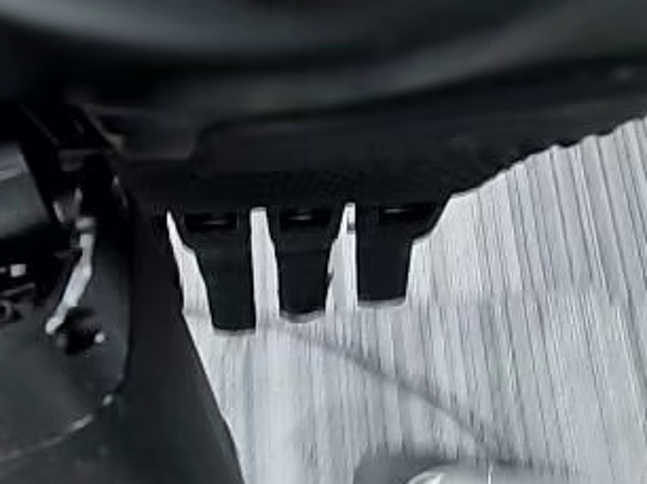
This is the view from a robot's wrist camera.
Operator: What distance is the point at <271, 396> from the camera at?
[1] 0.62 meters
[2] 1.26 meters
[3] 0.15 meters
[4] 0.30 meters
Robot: [1] 0.62 meters
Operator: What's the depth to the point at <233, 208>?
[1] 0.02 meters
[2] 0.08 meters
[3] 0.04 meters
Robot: [2] 0.08 meters
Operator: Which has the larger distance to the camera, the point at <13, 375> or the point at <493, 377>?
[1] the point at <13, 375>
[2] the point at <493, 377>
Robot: [2] the point at <493, 377>
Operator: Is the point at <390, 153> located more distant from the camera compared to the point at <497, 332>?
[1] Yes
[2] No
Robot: [2] No
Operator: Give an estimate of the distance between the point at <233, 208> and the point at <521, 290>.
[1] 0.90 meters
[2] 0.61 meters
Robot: [2] 0.61 meters
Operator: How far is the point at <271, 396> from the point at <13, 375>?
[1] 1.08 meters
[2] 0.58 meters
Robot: [2] 0.58 meters
